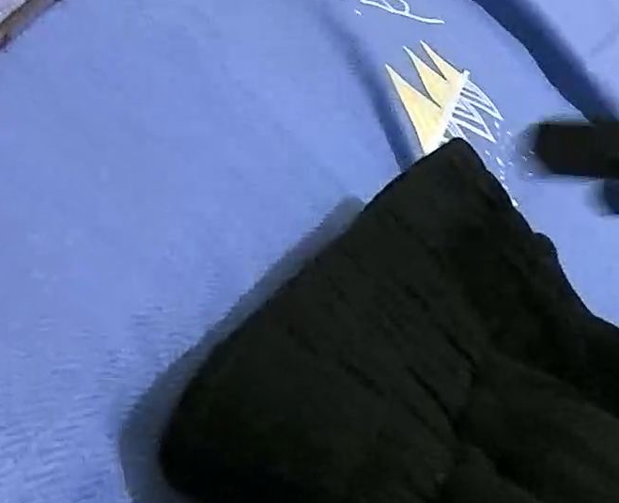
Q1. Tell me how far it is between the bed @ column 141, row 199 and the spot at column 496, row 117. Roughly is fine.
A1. 26 centimeters.

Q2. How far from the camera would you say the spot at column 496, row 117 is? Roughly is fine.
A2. 39 centimeters.

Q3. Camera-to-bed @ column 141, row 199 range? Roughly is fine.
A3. 19 centimeters.

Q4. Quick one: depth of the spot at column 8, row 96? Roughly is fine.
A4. 18 centimeters.

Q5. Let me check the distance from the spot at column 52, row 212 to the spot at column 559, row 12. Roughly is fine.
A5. 48 centimeters.

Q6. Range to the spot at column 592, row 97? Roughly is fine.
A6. 52 centimeters.

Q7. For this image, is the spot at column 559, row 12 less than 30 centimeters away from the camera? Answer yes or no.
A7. No.

